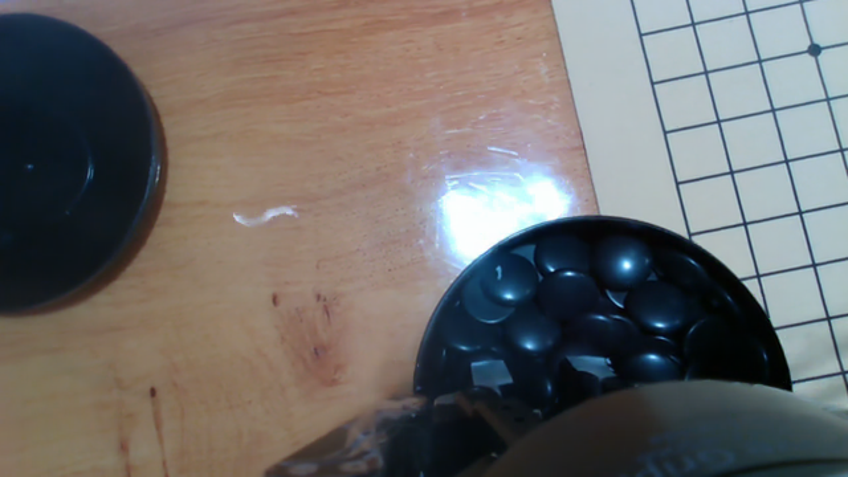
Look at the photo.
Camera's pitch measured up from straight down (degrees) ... 7
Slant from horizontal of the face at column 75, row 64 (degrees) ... 18
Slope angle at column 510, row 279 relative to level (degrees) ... 10
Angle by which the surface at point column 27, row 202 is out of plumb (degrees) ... 87
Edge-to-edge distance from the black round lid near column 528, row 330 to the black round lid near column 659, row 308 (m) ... 0.026
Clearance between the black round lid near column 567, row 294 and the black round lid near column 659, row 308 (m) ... 0.010
